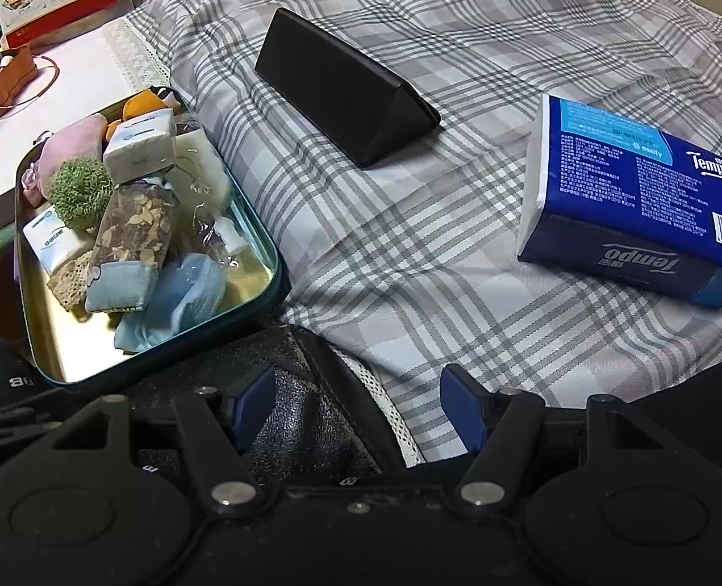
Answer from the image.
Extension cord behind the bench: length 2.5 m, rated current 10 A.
**Question:** What's the camera's distance to the spot located at (407, 247)?
**Answer:** Approximately 10.0 in

**Question:** distance camera the point at (375, 230)
**Answer:** Approximately 10.1 in

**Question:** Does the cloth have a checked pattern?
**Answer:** Yes, it does.

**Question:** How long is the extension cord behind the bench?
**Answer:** The extension cord is 2.5 m long.

**Question:** what depth is the point at (485, 201) at
**Answer:** Approximately 10.1 in

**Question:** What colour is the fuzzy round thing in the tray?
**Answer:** It's green.

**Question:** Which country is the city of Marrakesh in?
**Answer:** Morocco

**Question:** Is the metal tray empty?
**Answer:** No, it's holding a bunch of small items.

